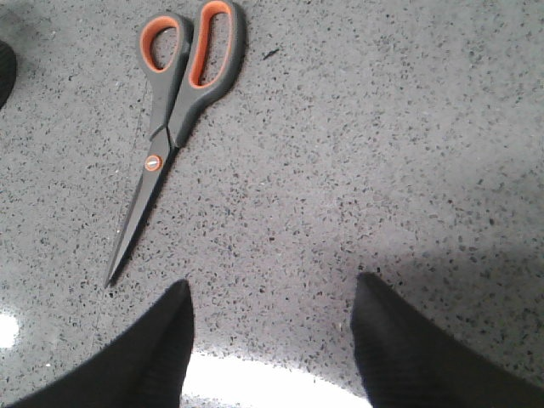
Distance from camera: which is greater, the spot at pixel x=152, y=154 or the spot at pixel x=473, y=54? The spot at pixel x=152, y=154 lies farther out.
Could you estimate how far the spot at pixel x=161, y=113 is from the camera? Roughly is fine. Close to 27 cm.
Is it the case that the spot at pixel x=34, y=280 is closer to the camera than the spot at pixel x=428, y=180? no
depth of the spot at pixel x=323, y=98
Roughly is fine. About 25 cm from the camera.
